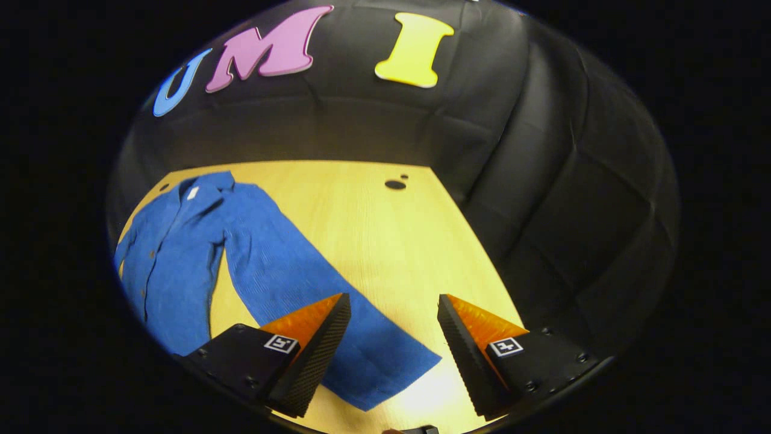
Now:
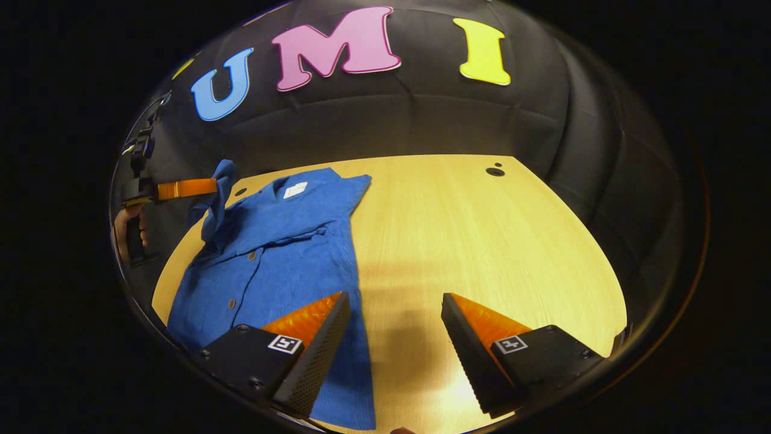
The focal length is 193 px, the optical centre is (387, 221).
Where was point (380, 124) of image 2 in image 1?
[284, 127]
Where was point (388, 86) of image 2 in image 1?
[298, 88]
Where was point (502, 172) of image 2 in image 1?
[403, 186]
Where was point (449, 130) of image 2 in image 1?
[354, 136]
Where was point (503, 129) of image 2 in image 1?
[420, 137]
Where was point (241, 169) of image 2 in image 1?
[175, 163]
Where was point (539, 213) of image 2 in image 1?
[425, 236]
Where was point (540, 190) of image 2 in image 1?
[444, 208]
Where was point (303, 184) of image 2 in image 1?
[207, 186]
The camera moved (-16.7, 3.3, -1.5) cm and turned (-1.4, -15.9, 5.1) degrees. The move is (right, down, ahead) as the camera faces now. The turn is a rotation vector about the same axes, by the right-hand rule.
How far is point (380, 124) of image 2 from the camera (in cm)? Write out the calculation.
In image 1: (284, 127)
Lens distortion: too large to triangulate
Estimated depth ≈ 50.0 cm
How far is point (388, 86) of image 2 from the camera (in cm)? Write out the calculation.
In image 1: (298, 88)
Lens distortion: too large to triangulate
Estimated depth ≈ 39.5 cm
